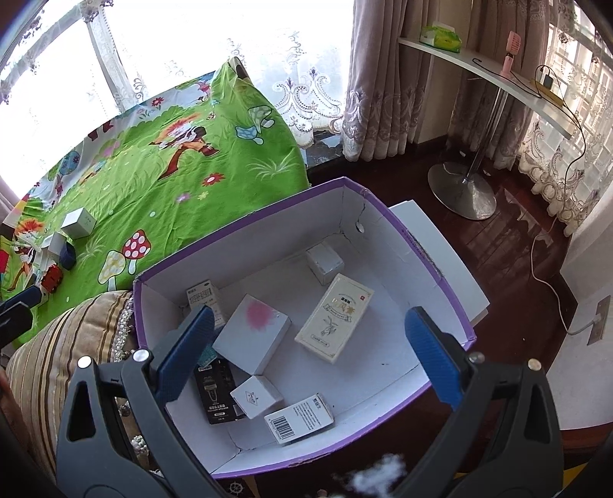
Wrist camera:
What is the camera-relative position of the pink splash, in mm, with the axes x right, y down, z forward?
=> (-63, 94, 276)
